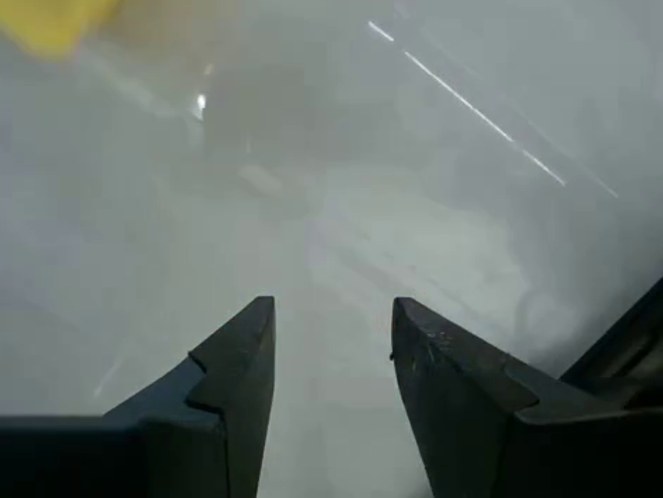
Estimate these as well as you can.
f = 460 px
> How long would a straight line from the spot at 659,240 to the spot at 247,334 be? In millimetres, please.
269 millimetres
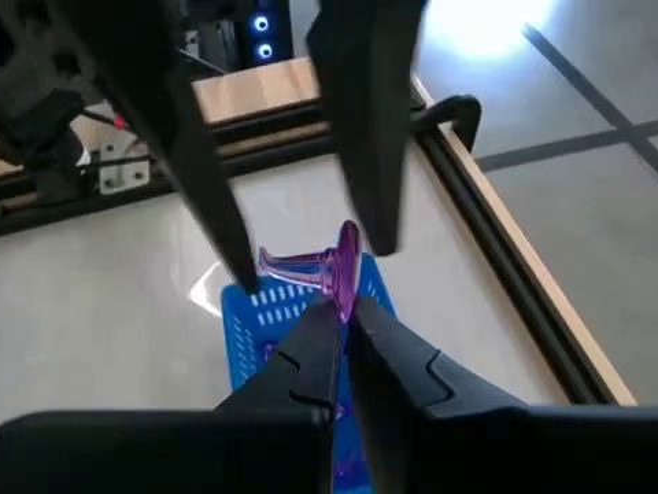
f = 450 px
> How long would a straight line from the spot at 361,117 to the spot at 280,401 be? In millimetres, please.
74 millimetres
